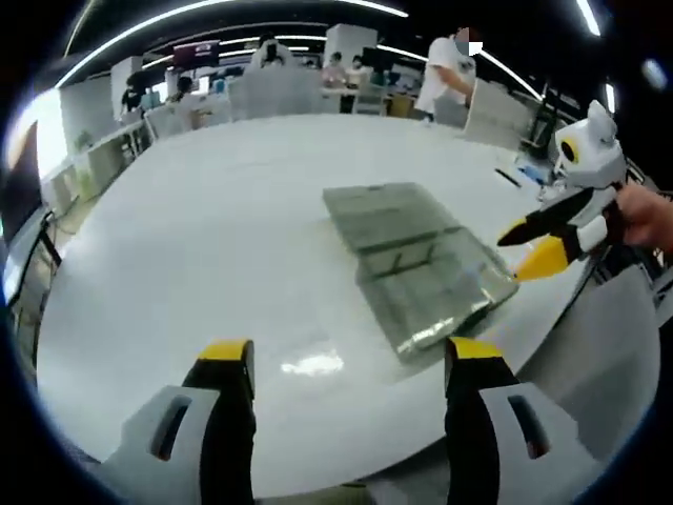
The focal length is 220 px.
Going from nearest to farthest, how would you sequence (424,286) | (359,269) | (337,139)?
(359,269)
(424,286)
(337,139)

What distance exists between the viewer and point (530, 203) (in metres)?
0.497

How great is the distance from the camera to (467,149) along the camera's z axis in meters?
0.797

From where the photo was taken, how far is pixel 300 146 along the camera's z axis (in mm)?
567

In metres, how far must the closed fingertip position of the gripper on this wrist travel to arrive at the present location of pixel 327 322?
0.091

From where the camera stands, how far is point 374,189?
1.072 feet

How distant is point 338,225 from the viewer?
255 mm

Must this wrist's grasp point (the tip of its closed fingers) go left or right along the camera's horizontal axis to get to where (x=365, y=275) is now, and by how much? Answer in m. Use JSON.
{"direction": "right", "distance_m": 0.022}

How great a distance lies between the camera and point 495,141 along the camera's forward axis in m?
1.048

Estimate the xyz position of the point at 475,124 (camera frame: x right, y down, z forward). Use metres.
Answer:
(0.697, -0.646, 0.922)

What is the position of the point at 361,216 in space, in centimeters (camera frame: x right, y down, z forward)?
(2.0, -3.8, 28.7)

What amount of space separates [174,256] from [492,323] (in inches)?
16.77

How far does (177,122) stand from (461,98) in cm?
225.7

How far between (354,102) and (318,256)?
301.4cm

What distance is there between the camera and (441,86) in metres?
1.077

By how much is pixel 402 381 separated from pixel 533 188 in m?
0.885

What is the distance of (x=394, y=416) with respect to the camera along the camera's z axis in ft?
0.477

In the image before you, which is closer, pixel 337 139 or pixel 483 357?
pixel 483 357

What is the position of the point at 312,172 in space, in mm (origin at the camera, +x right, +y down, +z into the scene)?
(-69, -154, 448)

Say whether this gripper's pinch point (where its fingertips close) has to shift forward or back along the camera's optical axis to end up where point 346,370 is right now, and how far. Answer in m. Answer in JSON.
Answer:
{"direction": "forward", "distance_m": 0.051}

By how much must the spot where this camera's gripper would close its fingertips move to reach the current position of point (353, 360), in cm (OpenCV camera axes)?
(1.0, 5.3, 6.0)

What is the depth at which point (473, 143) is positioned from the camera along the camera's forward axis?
3.160 ft

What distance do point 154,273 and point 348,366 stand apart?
0.902ft

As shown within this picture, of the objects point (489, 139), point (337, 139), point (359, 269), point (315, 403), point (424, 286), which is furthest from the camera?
point (489, 139)

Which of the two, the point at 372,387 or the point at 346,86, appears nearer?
the point at 372,387

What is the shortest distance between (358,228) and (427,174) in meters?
0.341
